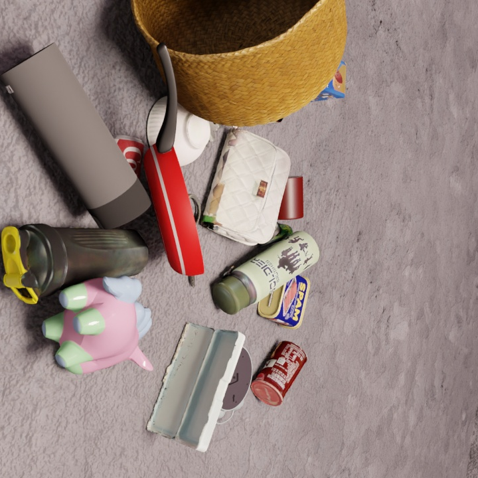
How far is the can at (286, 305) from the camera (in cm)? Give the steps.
Edge pixels: (295, 276), (295, 329)
Physical span ~ 10.9 cm
Span in pixels = 329 - 276 = 53 px
Focal length ~ 610 px
Depth = focal length * physical span / span in pixels = 610 * 10.9 / 53 = 125.5 cm
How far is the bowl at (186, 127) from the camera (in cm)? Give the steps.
Edge pixels: (147, 114), (204, 149)
Physical span ~ 10.9 cm
Span in pixels = sqrt((204 - 147)**2 + (149 - 114)**2) = 67 px
Depth = focal length * physical span / span in pixels = 610 * 10.9 / 67 = 99.2 cm
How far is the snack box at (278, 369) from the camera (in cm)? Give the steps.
Edge pixels: (295, 344), (261, 401)
Physical span ~ 13.8 cm
Span in pixels = sqrt((295 - 261)**2 + (401 - 344)**2) = 66 px
Depth = focal length * physical span / span in pixels = 610 * 13.8 / 66 = 127.5 cm
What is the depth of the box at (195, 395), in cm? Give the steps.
Edge pixels: (216, 329), (176, 440)
Physical span ~ 19.5 cm
Span in pixels = sqrt((216 - 176)**2 + (440 - 329)**2) = 118 px
Depth = focal length * physical span / span in pixels = 610 * 19.5 / 118 = 100.8 cm
